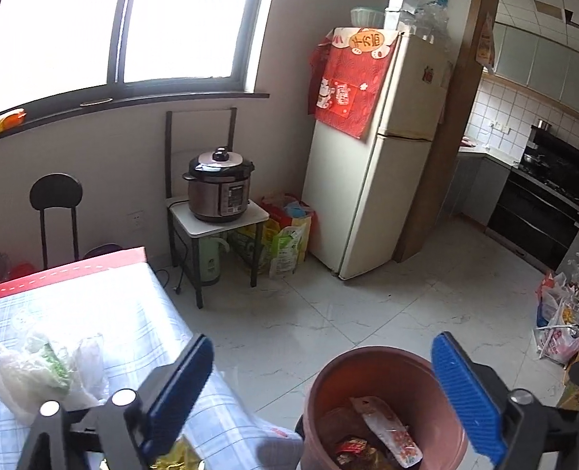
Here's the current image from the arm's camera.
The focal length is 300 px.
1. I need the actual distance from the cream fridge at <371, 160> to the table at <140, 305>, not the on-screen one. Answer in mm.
1190 mm
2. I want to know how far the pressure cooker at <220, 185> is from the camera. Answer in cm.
113.9 cm
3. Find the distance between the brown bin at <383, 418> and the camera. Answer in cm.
42.5 cm
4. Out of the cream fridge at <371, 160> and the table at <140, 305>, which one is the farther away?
the cream fridge
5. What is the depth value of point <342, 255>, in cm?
164.0 cm
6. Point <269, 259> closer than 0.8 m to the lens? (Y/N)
N
